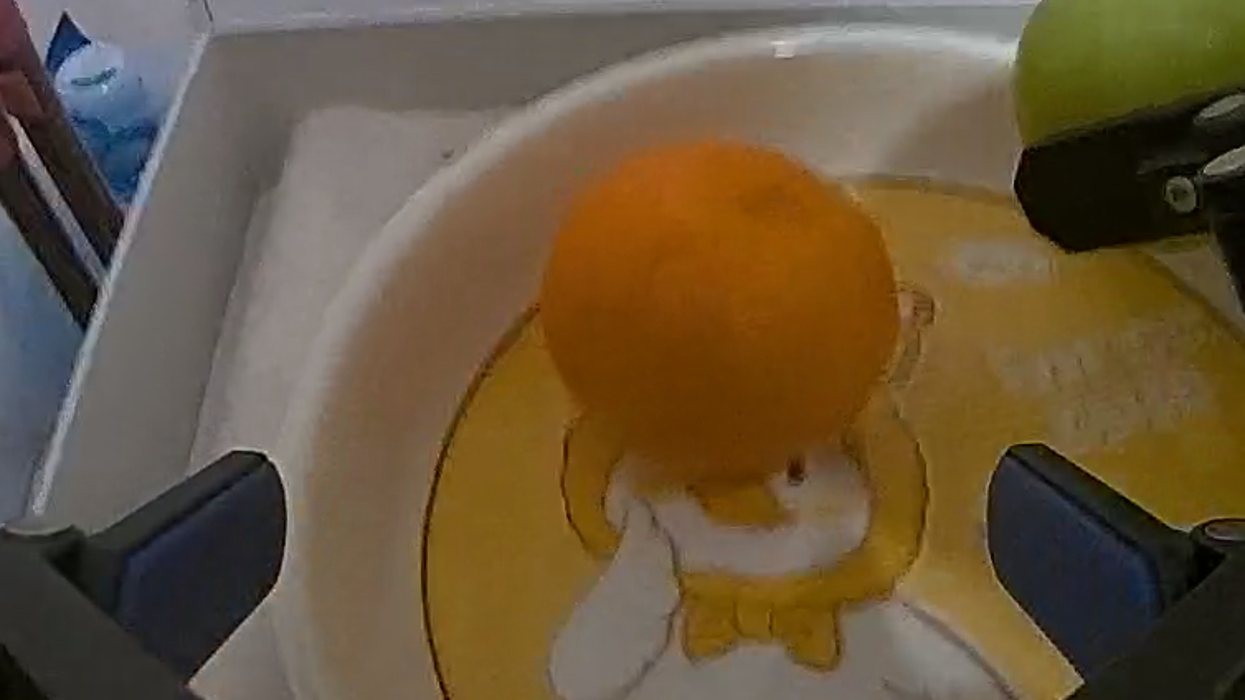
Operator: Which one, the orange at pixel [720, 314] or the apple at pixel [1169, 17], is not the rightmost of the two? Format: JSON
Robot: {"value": "the orange"}
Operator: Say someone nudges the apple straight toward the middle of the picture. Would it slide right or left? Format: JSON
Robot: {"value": "left"}
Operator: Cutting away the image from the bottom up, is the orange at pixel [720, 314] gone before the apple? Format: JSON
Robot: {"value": "yes"}
